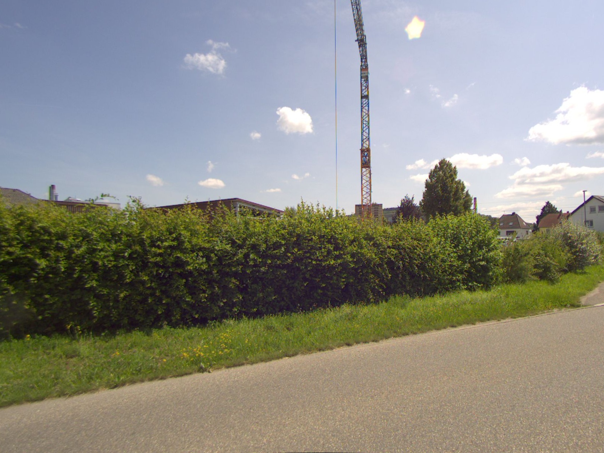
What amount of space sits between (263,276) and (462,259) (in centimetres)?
725

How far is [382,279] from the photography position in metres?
10.0

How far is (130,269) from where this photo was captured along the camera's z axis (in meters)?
7.05

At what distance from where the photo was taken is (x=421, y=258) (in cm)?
1050

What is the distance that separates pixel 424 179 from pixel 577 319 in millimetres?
40144

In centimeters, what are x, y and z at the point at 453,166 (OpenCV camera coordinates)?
(1883, -722, 4544)

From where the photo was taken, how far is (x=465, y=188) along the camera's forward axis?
45.1m

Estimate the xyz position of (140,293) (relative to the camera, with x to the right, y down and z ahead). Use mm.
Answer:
(-2945, 1168, 6940)

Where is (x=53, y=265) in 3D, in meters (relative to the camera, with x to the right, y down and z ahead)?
(-4.02, 0.61, 6.22)

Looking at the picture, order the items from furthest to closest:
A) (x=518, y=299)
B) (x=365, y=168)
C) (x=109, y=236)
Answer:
(x=365, y=168), (x=518, y=299), (x=109, y=236)

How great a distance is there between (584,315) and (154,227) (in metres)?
9.01

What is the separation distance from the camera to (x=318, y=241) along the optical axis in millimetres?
8730

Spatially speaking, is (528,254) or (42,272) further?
(528,254)

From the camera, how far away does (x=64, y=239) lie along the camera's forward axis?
6363mm

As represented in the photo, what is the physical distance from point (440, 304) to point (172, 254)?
19.1ft

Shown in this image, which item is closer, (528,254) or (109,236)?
(109,236)

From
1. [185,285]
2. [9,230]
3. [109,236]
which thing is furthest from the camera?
[185,285]

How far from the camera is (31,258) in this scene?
6.03 metres

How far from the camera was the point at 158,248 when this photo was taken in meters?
7.02

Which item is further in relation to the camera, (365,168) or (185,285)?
(365,168)

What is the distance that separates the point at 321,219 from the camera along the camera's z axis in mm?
9143

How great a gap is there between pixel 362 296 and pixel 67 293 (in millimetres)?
6210

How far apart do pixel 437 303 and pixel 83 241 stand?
23.9 ft
